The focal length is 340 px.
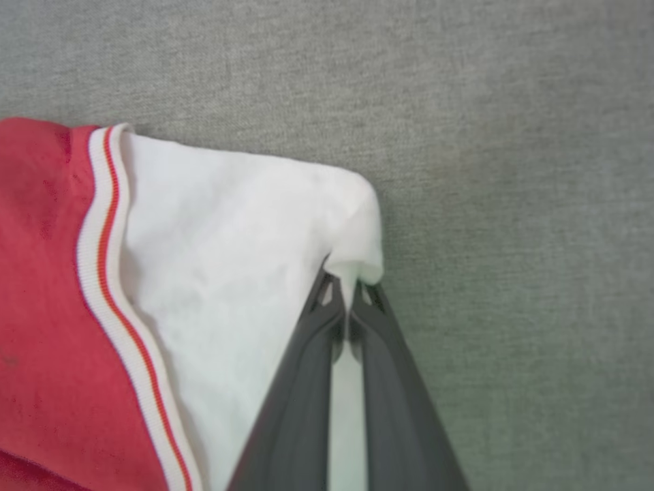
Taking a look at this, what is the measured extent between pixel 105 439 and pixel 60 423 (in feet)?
0.065

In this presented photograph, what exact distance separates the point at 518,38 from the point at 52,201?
173 mm

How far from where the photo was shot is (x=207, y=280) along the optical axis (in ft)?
0.390

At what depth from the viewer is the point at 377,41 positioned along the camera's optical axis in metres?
0.110

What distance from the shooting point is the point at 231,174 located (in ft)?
0.381

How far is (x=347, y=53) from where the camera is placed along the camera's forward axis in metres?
0.112

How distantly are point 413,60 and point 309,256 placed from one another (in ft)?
0.242

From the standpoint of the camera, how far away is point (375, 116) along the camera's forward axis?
0.111 m

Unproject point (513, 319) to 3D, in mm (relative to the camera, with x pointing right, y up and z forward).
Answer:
(61, -24, 106)

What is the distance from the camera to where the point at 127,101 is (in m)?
0.127

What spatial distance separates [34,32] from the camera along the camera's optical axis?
138 millimetres

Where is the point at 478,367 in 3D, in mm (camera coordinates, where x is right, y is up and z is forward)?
(51, -41, 109)

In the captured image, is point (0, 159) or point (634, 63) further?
point (0, 159)

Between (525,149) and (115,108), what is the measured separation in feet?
0.490

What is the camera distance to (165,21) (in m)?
0.125

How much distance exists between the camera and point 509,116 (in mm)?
104

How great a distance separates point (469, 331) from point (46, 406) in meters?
0.163

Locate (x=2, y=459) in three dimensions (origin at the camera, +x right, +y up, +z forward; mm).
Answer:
(-129, -85, 128)

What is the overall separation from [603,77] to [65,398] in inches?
8.80
